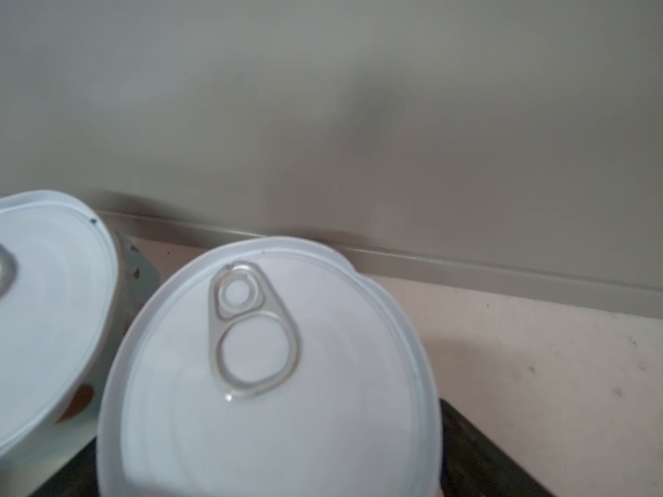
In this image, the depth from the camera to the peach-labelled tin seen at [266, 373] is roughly 7 cm.
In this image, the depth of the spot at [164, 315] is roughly 7 cm.
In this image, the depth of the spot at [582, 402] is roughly 13 cm.
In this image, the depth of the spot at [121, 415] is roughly 6 cm.
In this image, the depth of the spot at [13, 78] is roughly 7 cm.
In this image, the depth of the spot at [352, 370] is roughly 7 cm.
